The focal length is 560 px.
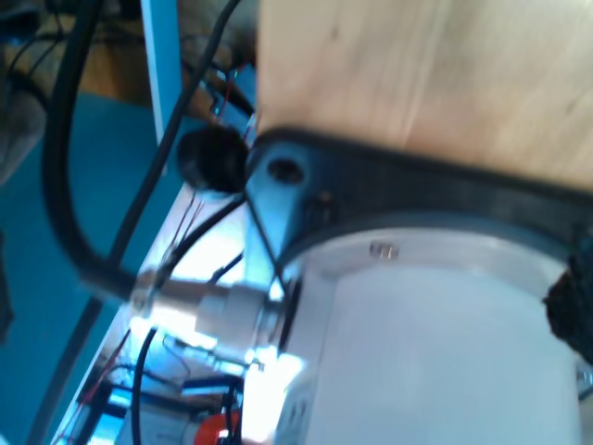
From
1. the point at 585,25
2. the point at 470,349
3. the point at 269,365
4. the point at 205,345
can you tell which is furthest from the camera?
the point at 205,345

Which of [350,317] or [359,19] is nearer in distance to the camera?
[359,19]

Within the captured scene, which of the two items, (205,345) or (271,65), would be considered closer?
(271,65)

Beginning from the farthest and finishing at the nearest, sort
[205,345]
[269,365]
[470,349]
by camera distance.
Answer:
[205,345]
[269,365]
[470,349]

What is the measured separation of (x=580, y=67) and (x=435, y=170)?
4.5cm

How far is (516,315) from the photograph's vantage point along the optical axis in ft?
0.531

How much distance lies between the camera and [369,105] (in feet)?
0.511

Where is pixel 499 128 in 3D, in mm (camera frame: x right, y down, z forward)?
(55, -26, 152)

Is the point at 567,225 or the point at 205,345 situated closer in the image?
the point at 567,225

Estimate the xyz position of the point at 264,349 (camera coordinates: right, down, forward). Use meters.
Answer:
(-0.009, 0.039, 0.178)

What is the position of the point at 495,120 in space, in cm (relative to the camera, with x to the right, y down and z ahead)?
(5.3, -2.8, 15.0)

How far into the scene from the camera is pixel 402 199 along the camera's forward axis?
0.168 m

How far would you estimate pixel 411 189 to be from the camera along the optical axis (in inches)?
6.65

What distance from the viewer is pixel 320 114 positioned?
0.532 ft

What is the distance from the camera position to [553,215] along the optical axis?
164 millimetres

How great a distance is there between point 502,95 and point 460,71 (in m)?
0.013

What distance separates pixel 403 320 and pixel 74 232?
0.123 meters

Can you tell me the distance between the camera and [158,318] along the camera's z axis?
183mm

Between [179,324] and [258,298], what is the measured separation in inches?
1.06

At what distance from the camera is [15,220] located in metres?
1.219

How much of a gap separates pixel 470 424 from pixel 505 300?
0.041m

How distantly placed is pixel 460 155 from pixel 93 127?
51.91 inches

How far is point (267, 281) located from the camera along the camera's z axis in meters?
0.201
